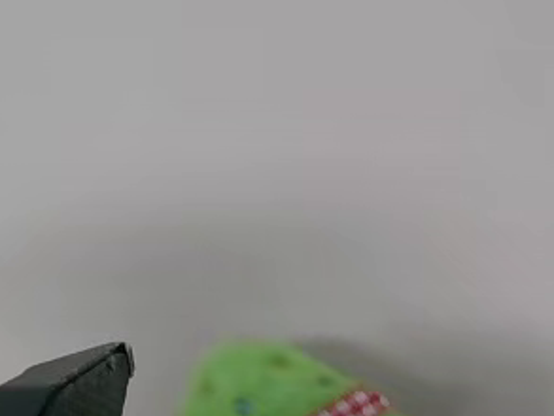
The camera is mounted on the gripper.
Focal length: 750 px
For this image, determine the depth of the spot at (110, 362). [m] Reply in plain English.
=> That's 0.095 m.
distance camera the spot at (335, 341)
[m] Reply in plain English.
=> I'd estimate 0.179 m.
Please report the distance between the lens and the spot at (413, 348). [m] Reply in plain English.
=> I'd estimate 0.174 m.
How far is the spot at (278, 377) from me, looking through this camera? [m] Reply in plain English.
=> Roughly 0.165 m from the viewpoint.
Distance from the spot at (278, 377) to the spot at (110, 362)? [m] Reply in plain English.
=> Looks like 0.076 m.
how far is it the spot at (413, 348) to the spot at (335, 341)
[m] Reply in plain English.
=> It comes to 0.019 m.
